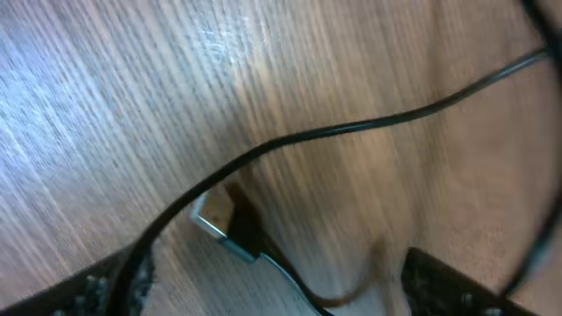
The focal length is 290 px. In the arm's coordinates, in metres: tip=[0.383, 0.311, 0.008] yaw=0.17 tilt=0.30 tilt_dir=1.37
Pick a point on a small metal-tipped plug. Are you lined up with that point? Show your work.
Small metal-tipped plug: pixel (218, 223)
Going straight down, the gripper lands at: (274, 235)
Error right in the image ≈ -0.019 m
Error up in the image ≈ 0.012 m
Image right, in the arm's axes = (cos(yaw), sin(yaw)) = (cos(0.17), sin(0.17)) = (0.986, 0.169)
Image up, in the arm's axes = (-sin(yaw), cos(yaw)) = (-0.169, 0.986)
Move = error right * image right + error up * image up = -0.019 * (0.986, 0.169) + 0.012 * (-0.169, 0.986) = (-0.021, 0.009) m
New position = tip + move = (0.383, 0.311) + (-0.021, 0.009) = (0.362, 0.320) m
Distance to move = sqrt((-0.021)^2 + 0.009^2) = 0.023 m
Lined up (within 0.02 m)? 0.023 >= 0.02, so no
